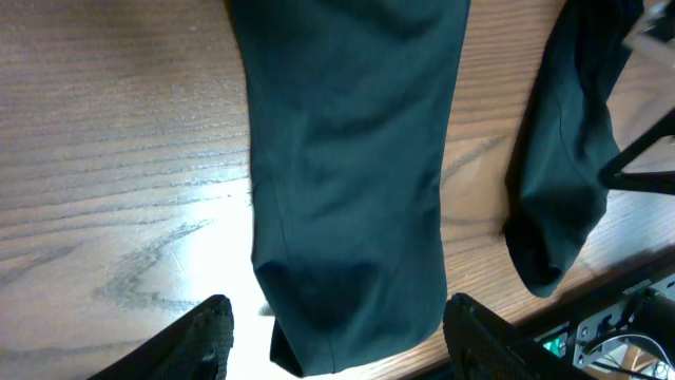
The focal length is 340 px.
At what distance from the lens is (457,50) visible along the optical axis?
0.231 m

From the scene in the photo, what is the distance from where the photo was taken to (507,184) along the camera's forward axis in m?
0.292

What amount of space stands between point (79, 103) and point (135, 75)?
0.096ft

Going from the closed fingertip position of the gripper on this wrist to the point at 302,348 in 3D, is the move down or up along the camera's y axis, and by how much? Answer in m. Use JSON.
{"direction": "down", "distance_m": 0.061}

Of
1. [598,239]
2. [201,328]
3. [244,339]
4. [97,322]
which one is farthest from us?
[598,239]

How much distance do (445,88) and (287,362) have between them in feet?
0.681

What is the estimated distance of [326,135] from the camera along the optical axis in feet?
0.701

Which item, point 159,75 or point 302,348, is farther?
point 302,348

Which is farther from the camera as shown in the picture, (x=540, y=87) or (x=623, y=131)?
(x=623, y=131)

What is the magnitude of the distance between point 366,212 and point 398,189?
29 mm

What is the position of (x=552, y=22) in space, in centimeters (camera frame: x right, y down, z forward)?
(16.5, -13.0, 26.3)

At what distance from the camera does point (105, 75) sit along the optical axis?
0.166 m

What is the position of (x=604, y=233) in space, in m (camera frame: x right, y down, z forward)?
(0.290, 0.047, 0.372)

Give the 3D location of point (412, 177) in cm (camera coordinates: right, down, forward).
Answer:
(5.3, -0.9, 24.9)

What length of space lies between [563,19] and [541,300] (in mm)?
270

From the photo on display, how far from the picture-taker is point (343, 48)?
0.201 meters

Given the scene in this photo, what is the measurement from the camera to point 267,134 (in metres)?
0.199

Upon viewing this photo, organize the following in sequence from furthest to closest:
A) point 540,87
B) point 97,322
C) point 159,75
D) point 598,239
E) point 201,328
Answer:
1. point 598,239
2. point 540,87
3. point 97,322
4. point 159,75
5. point 201,328

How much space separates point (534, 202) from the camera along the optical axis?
11.03 inches

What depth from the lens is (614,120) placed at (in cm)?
32.4

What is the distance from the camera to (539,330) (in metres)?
0.348

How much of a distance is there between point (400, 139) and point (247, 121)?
10.2 centimetres

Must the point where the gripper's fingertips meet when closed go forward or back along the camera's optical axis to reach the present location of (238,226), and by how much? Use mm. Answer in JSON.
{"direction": "forward", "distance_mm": 118}

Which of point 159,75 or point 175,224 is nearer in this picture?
point 159,75

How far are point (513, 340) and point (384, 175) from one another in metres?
0.178

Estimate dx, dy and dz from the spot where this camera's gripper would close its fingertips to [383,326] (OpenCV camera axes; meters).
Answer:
(0.031, 0.062, 0.145)

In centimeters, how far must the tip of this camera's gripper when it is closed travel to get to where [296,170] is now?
12.7
